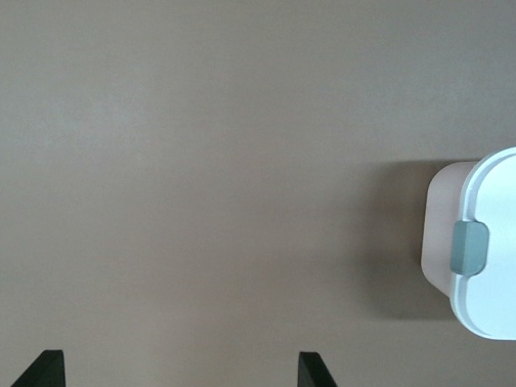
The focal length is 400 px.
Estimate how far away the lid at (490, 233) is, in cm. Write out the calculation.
True size ≈ 22.4 cm
Endpoints: (490, 156), (490, 337)
Size in pixels = 337 - 156 = 181 px
Depth = focal length · true size / size in pixels = 400 · 22.4 / 181 = 49.5 cm
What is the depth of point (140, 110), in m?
0.603
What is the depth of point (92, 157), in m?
0.616
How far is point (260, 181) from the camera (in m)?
0.616
